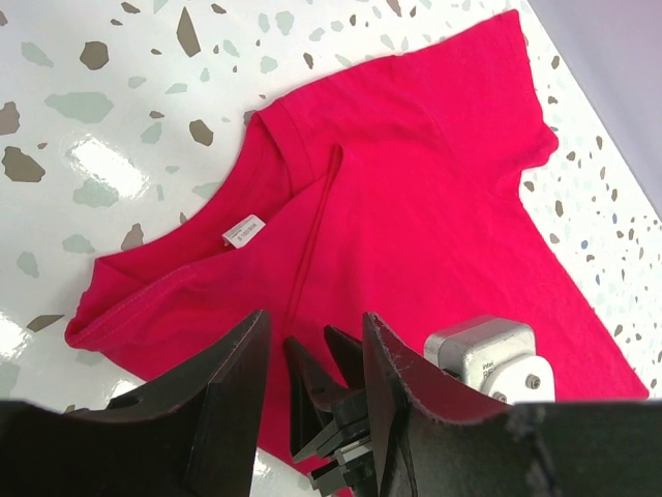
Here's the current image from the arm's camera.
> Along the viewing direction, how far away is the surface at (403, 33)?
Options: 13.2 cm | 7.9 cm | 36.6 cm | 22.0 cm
36.6 cm
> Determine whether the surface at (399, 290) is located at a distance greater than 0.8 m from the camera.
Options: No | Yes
No
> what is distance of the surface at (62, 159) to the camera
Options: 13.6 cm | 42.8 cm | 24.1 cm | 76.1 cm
24.1 cm
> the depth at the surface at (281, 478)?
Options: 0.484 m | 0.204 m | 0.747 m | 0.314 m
0.314 m
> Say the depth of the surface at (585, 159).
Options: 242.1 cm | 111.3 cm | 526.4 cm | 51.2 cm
51.2 cm
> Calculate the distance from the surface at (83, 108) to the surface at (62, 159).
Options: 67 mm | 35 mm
35 mm
